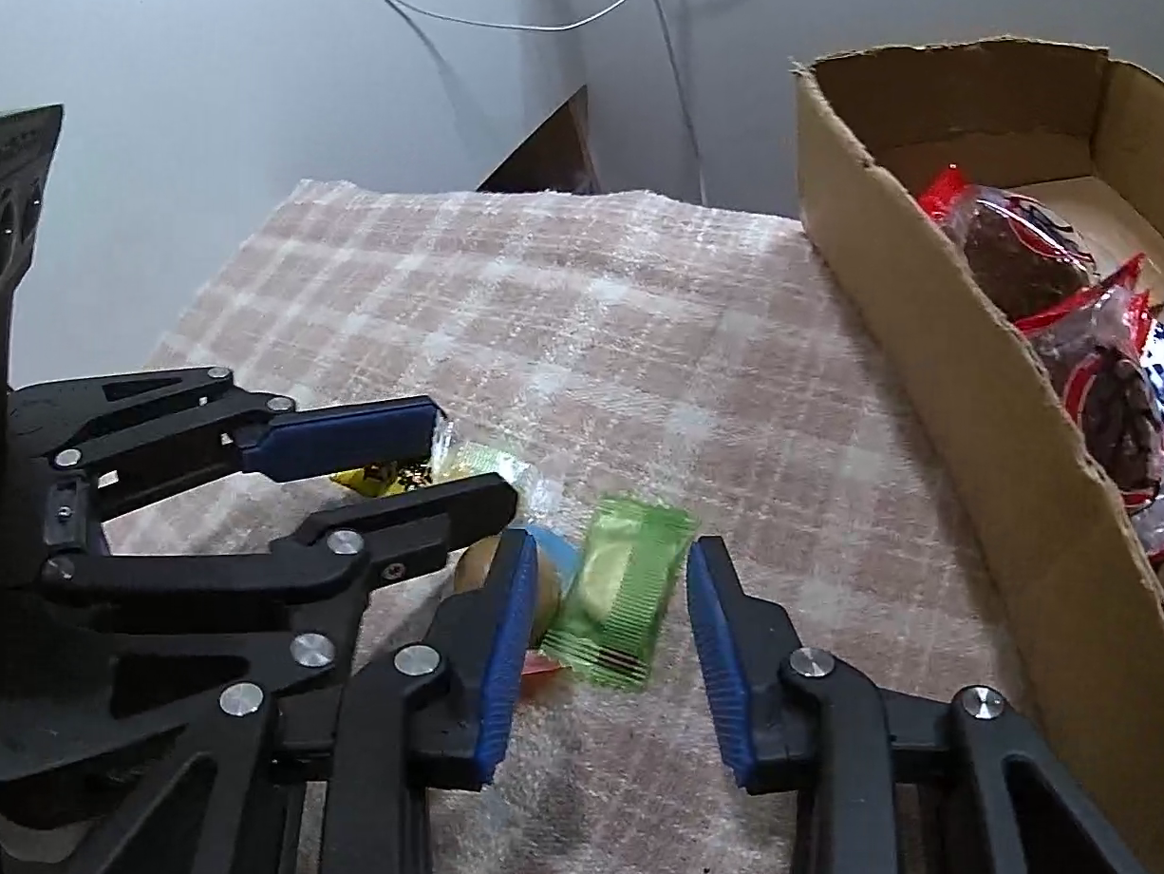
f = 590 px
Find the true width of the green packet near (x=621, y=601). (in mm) Looks like 23 mm.
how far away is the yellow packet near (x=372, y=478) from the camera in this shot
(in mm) The yellow packet near (x=372, y=478) sits about 161 mm away.
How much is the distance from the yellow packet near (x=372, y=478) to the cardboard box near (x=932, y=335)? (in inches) I get 6.0 in.
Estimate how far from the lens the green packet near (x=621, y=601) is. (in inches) The depth is 5.0 in.
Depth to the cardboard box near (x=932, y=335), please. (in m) It's roughly 0.113 m from the lens.
